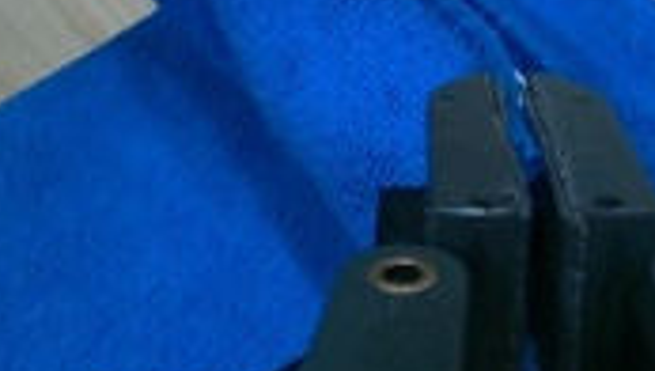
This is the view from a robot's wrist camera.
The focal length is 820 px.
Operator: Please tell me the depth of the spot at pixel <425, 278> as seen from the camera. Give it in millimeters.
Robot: 70 mm
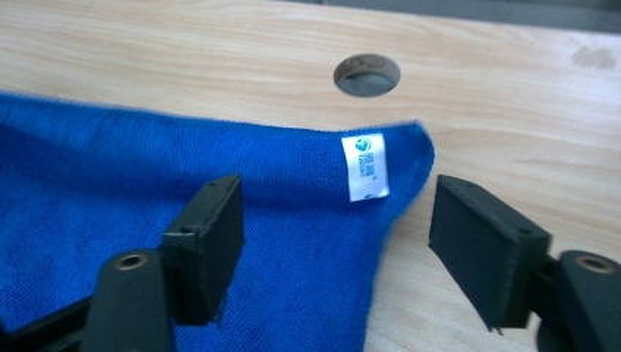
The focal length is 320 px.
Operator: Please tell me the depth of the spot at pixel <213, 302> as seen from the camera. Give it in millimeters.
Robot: 73 mm
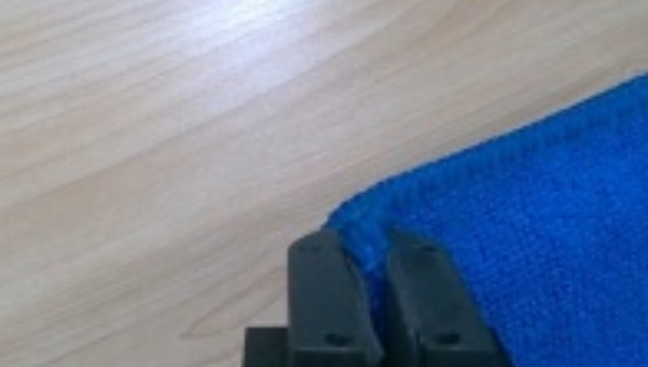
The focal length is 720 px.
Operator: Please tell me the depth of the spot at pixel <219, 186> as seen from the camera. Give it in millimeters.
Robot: 223 mm
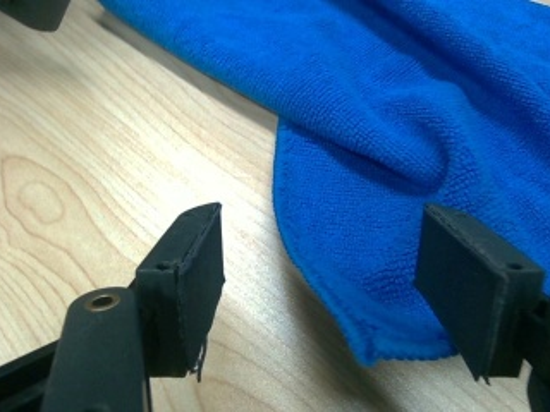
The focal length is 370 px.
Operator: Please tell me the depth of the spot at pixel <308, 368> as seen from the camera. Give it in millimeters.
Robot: 115 mm
